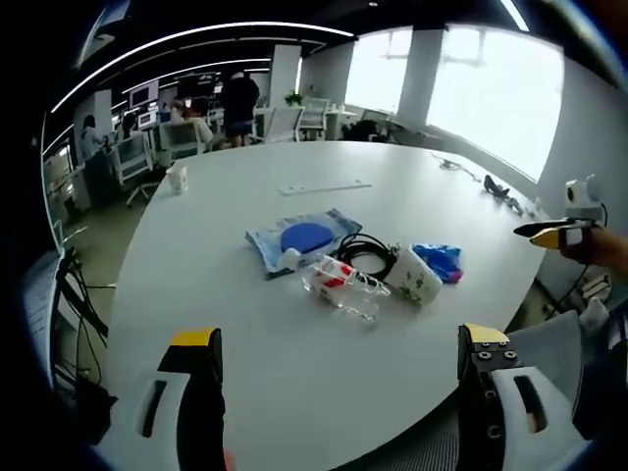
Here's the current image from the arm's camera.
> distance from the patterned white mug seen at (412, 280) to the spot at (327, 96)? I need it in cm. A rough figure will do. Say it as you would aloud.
Five hundred thirty-three centimetres
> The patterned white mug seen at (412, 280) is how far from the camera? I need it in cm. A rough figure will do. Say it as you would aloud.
Thirty centimetres
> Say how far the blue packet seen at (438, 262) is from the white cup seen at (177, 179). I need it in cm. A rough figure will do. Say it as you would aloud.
Seventy-four centimetres
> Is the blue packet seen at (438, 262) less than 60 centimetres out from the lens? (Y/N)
Y
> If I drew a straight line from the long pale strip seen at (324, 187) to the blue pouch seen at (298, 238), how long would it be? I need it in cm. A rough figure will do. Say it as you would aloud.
Twenty-seven centimetres
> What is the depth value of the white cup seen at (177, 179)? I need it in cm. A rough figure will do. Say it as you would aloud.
Forty-eight centimetres
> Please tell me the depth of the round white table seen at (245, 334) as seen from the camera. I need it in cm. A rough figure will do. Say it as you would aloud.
Twenty-five centimetres
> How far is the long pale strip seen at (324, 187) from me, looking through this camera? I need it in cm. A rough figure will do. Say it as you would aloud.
Sixty-one centimetres
